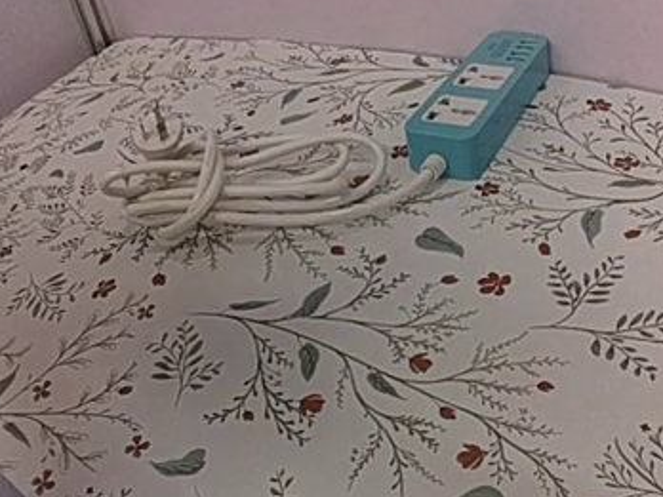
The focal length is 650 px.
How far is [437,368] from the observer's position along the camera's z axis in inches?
11.40

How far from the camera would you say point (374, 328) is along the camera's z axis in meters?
0.316

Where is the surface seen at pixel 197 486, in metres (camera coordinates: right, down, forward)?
(-0.061, 0.103, 0.270)

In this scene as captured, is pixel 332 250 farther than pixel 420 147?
No

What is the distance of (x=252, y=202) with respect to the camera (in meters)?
0.392

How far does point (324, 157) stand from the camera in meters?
0.448

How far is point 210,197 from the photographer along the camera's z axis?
1.236ft

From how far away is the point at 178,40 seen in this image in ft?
2.358

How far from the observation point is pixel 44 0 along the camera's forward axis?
73.1 centimetres

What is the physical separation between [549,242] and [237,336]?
0.173 metres

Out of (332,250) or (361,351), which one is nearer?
(361,351)

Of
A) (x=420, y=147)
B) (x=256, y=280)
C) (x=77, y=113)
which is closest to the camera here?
(x=256, y=280)

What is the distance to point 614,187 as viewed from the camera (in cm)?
35.6

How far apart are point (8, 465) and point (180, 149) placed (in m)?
0.228

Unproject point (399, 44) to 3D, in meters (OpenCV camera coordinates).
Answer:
(0.057, -0.181, 0.556)

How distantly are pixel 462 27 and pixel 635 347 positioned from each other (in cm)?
32.9

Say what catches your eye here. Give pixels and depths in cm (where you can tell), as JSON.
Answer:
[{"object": "coiled white cord", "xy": [256, 170]}, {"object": "teal power strip", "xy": [479, 107], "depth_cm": 39.7}]

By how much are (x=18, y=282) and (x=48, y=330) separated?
0.072 metres
